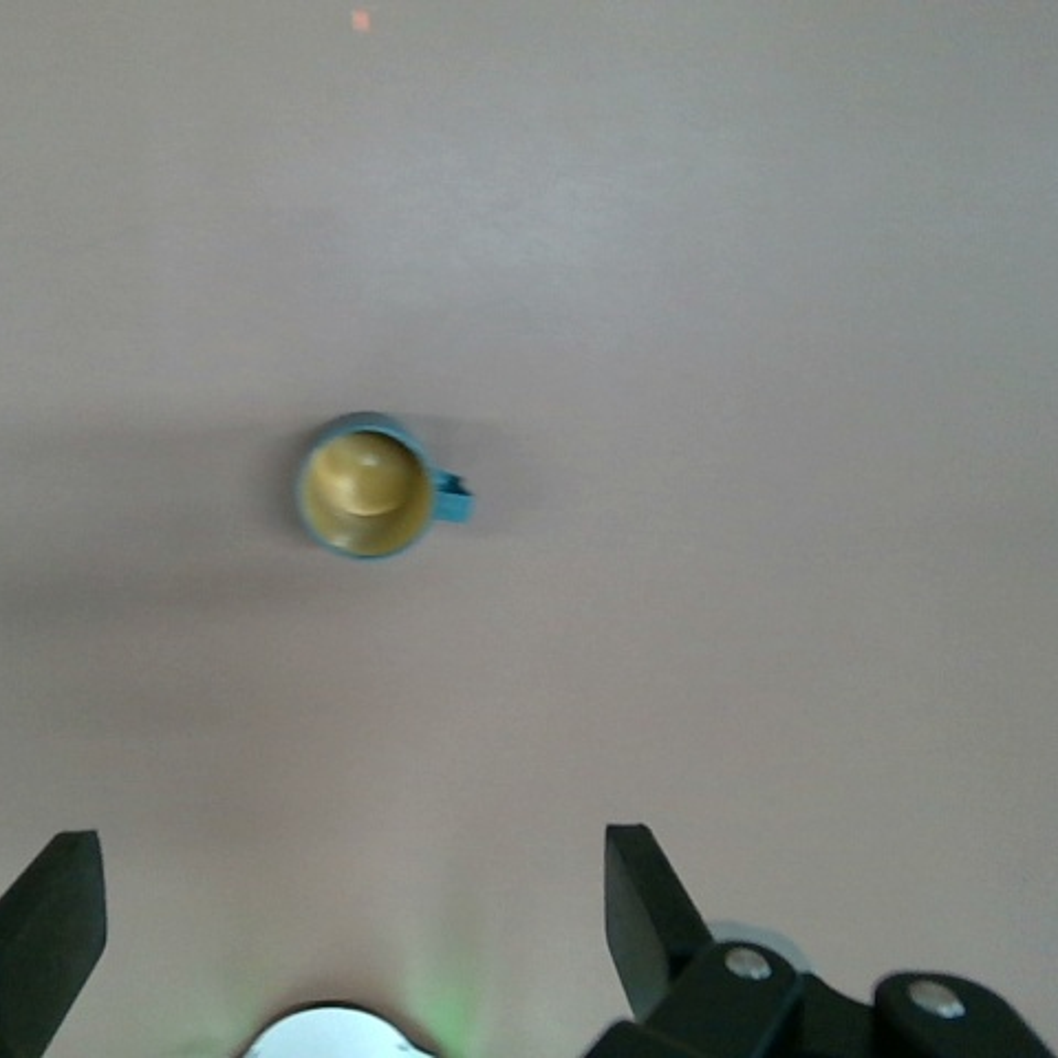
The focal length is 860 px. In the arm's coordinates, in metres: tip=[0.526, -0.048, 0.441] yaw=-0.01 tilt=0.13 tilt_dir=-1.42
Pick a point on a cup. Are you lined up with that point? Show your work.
Cup: pixel (373, 490)
Spot straight below the gripper: (374, 464)
Gap right in the picture: about -0.001 m
Gap up in the picture: about -0.018 m
Picture right, in the arm's axes = (cos(yaw), sin(yaw)) = (cos(-0.01), sin(-0.01)) = (1.000, -0.010)
Picture up, in the arm's axes = (-sin(yaw), cos(yaw)) = (0.010, 1.000)
Move = gap right * picture right + gap up * picture up = -0.001 * (1.000, -0.010) + (-0.018) * (0.010, 1.000) = (-0.001, -0.018) m
New position = tip + move = (0.526, -0.048) + (-0.001, -0.018) = (0.525, -0.066) m
Distance to move = sqrt((-0.001)^2 + (-0.018)^2) = 0.018 m
Lined up (within 0.02 m)? 0.018 < 0.02, so yes
